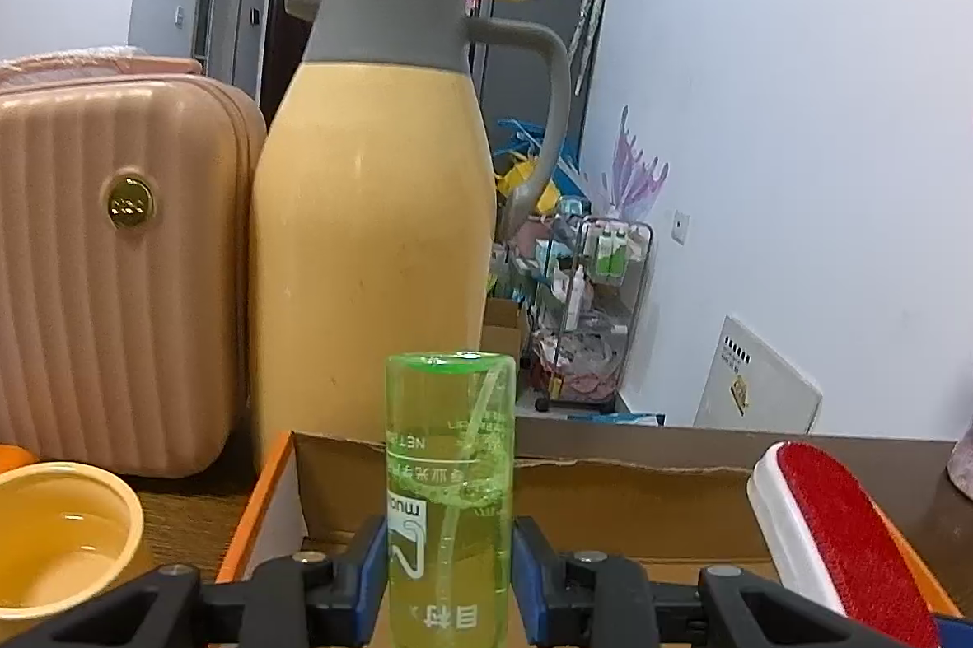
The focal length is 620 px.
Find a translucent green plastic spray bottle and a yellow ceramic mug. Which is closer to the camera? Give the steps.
Translucent green plastic spray bottle: pixel (449, 514), depth: about 13.4 cm
Yellow ceramic mug: pixel (35, 567), depth: about 22.7 cm
Depths: 13.4 < 22.7
Closer to the camera: translucent green plastic spray bottle
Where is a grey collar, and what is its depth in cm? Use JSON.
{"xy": [392, 24], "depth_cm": 26.4}
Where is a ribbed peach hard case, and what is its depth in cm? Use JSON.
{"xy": [35, 275], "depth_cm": 26.8}
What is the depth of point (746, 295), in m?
1.31
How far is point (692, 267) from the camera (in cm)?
158.6
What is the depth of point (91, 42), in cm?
189.1
